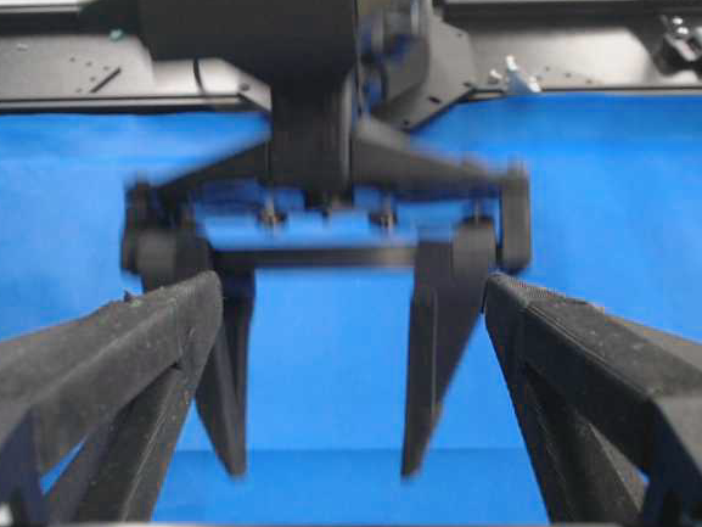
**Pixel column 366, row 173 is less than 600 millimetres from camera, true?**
yes

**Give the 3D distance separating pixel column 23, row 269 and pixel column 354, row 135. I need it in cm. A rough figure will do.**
37

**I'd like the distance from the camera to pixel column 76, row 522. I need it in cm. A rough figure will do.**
12

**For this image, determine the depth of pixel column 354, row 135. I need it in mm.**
248

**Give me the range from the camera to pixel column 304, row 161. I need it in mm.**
244

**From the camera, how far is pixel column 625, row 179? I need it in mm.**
589

